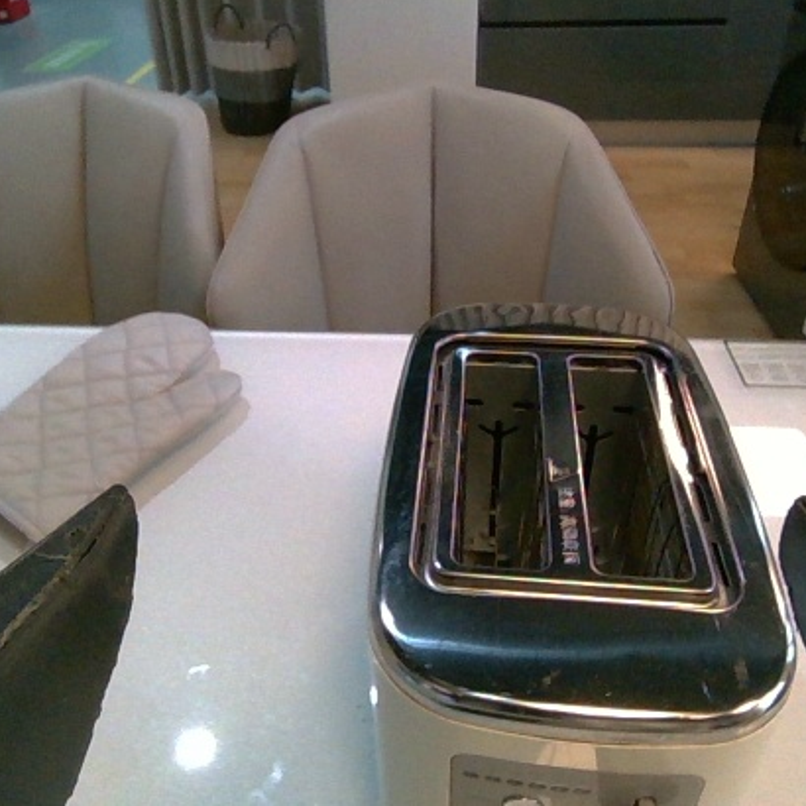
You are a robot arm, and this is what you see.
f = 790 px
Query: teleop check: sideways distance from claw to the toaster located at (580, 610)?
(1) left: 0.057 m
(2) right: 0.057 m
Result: 2
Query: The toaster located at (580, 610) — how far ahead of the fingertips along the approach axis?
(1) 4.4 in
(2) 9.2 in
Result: 1
